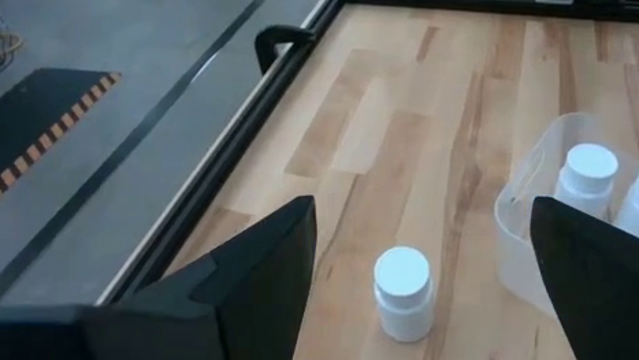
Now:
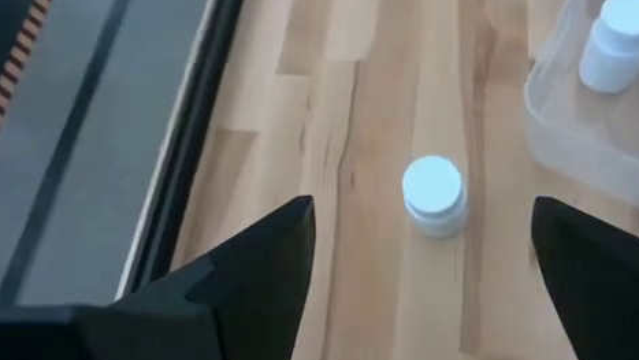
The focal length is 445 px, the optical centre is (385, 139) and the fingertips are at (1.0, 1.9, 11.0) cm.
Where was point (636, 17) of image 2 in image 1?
[595, 163]
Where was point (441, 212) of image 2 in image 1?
[407, 299]
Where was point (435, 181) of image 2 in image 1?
[406, 267]
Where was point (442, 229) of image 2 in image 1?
[405, 325]
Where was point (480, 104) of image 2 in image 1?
[460, 226]
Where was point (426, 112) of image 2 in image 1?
[409, 225]
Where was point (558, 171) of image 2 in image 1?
[522, 298]
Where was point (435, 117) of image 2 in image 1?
[417, 230]
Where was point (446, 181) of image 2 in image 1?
[416, 269]
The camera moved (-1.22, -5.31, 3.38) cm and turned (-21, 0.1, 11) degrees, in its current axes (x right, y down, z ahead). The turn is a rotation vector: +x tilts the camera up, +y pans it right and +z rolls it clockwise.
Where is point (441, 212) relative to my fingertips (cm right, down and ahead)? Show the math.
Match in image 1: (407, 299)
Lens distortion: small
Corrected for the turn = (407, 299) rotated by (21, -0.1, -11) degrees = (418, 124)
Disparity in y = 124 − 212 = -88 px
Pixels from centre = 124 − 139 = -15 px
Depth = (focal length × move down − pixels from centre × move ahead) ÷ disparity = (445 × (-5.31) − (-15) × 3.38) ÷ (-88) = (-2362.95 − (-50.7)) ÷ (-88) = -2312.25 ÷ (-88) = 26.3 cm
Right of the camera = (x − centre x) × depth ÷ focal length = (441 − 385) × 26.3 ÷ 445 = 3.3 cm
Down from the camera = (y − centre y) × depth ÷ focal length = (212 − 139) × 26.3 ÷ 445 = 4.3 cm
Offset = (right, down, depth) − fingertips = (3.3, 4.3, 26.3) − (1.0, 1.9, 11.0) = (2.3, 2.4, 15.3) cm
Would the fingertips close on that exact spot? no
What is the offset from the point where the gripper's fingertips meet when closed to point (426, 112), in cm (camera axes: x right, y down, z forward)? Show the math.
Match in image 1: (409, 225)
Lens distortion: small
Corrected for the turn = (409, 225) rotated by (21, -0.1, -11) degrees = (408, 55)
Disparity in y = 55 − 112 = -57 px
Pixels from centre = 55 − 139 = -84 px
Depth = (focal length × move down − pixels from centre × move ahead) ÷ disparity = (445 × (-5.31) − (-84) × 3.38) ÷ (-57) = (-2362.95 − (-283.92)) ÷ (-57) = -2079.03 ÷ (-57) = 36.5 cm
Right of the camera = (x − centre x) × depth ÷ focal length = (426 − 385) × 36.5 ÷ 445 = 3.4 cm
Down from the camera = (y − centre y) × depth ÷ focal length = (112 − 139) × 36.5 ÷ 445 = -2.2 cm
Offset = (right, down, depth) − fingertips = (3.4, -2.2, 36.5) − (1.0, 1.9, 11.0) = (2.4, -4.1, 25.5) cm
Would the fingertips close on that exact spot? no
